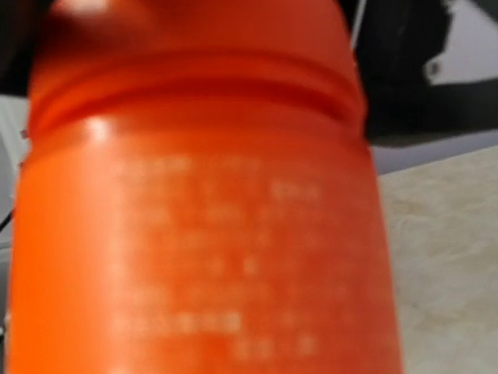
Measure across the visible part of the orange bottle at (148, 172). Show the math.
Physical size ≈ 4.4 cm
Edges: (23, 172), (374, 172)
Size in pixels = 374 - 23 = 351 px
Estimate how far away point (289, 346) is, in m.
0.052
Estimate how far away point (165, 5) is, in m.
0.069
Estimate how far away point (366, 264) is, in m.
0.062
